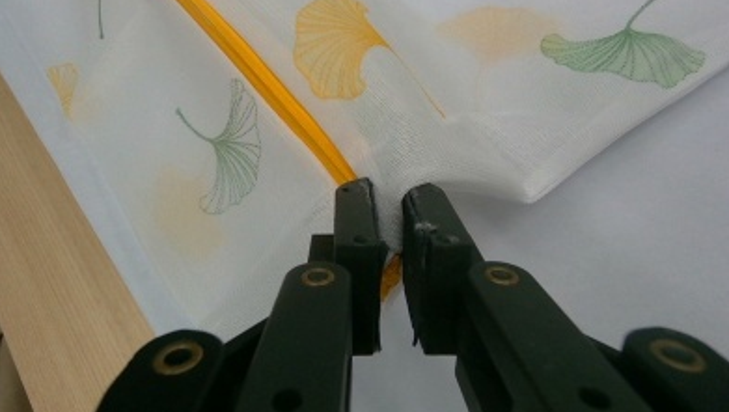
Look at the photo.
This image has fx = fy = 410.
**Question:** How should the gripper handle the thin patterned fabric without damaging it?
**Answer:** Pinch it gently and move slowly so the thin material doesn't snag or tear.

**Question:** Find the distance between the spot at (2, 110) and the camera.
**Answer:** From the lens, the spot at (2, 110) is about 25.0 cm away.

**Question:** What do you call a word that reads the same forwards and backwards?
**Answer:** It is called a palindrome, like "level".

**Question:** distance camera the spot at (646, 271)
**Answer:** The spot at (646, 271) lies at roughly 13.7 cm from the camera.

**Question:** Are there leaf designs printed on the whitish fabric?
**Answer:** Yes, the fabric is decorated with leaf designs.

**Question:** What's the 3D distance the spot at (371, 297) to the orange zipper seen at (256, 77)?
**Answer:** Measured point to point, the spot at (371, 297) and the orange zipper seen at (256, 77) are 12.1 cm apart.

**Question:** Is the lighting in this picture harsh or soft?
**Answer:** Fairly soft and even.

